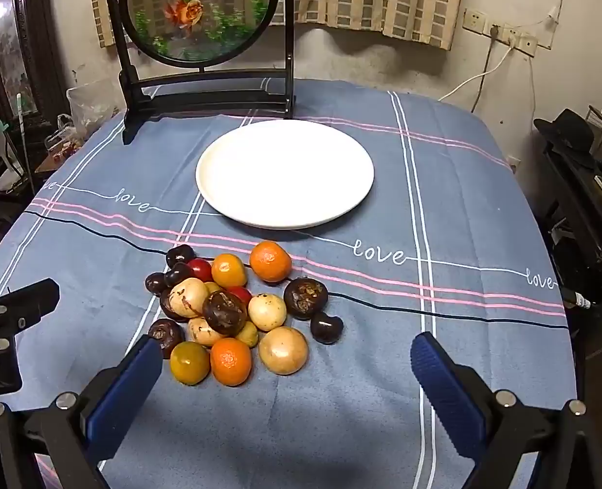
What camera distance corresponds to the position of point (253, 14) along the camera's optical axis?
0.399 meters

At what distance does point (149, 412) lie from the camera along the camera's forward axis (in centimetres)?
22.8

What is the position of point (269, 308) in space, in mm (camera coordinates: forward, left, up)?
(280, 30, -61)

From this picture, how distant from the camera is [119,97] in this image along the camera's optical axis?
3.693 feet

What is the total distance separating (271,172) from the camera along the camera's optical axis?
443mm

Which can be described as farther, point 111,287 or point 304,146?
point 304,146

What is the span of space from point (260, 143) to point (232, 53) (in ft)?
0.618

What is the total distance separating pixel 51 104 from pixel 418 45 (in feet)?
5.632

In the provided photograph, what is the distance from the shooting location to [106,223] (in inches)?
14.82

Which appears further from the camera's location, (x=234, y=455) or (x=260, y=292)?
(x=260, y=292)

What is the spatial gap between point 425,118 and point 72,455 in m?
0.677

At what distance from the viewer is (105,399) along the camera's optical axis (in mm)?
62

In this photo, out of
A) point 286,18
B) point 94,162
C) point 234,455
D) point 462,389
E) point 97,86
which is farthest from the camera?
point 97,86

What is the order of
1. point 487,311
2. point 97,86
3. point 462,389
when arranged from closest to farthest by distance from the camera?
point 462,389
point 487,311
point 97,86

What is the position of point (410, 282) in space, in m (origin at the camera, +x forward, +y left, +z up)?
(0.330, -0.127, -0.044)

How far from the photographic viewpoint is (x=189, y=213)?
0.396 metres

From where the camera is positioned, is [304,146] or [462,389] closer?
[462,389]

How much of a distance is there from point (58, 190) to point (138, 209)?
0.705 ft

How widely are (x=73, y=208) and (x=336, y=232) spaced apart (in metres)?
0.426

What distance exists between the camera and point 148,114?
0.555 meters

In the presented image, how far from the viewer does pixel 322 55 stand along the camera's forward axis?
0.993m

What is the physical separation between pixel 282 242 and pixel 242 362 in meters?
0.165

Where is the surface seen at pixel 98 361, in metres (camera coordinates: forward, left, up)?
(0.254, 0.222, -0.129)
